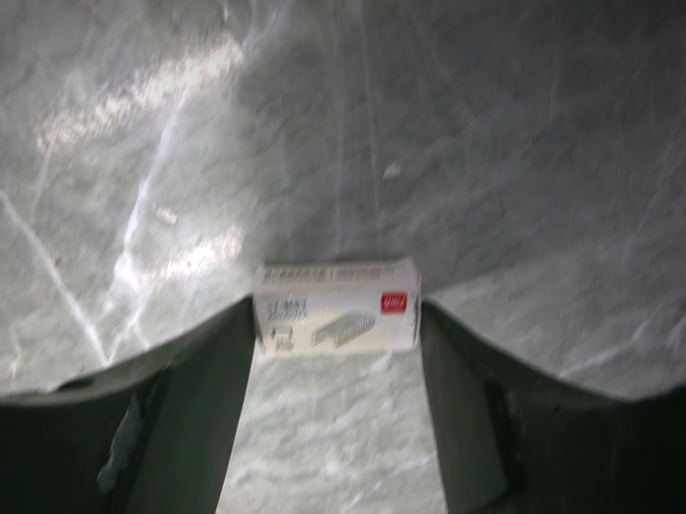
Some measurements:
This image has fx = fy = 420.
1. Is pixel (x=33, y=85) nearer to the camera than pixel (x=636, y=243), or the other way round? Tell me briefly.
pixel (x=33, y=85)
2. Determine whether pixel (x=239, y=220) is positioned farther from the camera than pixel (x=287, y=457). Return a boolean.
false
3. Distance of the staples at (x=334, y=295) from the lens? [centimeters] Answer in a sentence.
It's roughly 13.6 centimetres from the lens.
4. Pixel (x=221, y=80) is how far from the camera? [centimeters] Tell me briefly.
Maybe 11.9 centimetres.
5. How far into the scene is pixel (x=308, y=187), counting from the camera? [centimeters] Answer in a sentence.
I'd say 13.7 centimetres.
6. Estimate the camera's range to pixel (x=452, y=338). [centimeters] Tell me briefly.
Looks like 10.3 centimetres.
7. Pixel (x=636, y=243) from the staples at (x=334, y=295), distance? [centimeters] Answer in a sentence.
The distance is about 10.9 centimetres.
